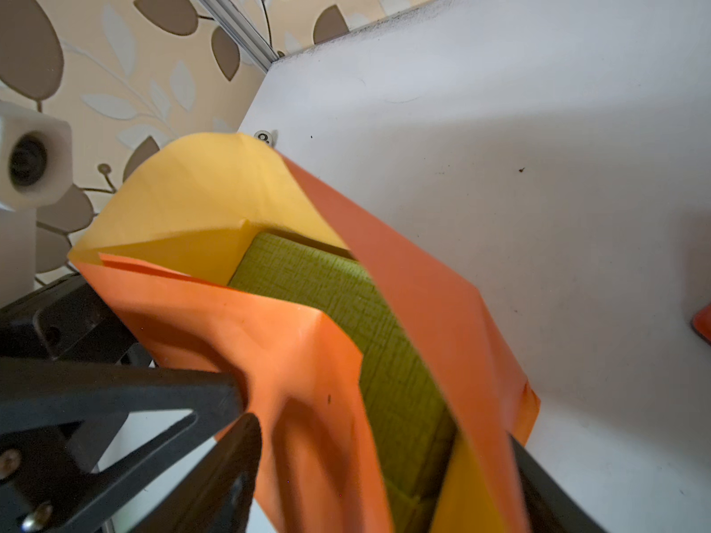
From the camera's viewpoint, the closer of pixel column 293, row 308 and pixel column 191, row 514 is pixel column 191, row 514.
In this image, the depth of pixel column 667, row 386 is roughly 143 mm.
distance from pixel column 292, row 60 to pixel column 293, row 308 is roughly 616 mm
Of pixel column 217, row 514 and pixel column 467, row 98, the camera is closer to pixel column 217, row 514.
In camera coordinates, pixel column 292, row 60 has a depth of 570 mm.
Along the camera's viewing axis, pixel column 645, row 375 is 149 mm out.
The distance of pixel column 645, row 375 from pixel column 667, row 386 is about 9 mm.
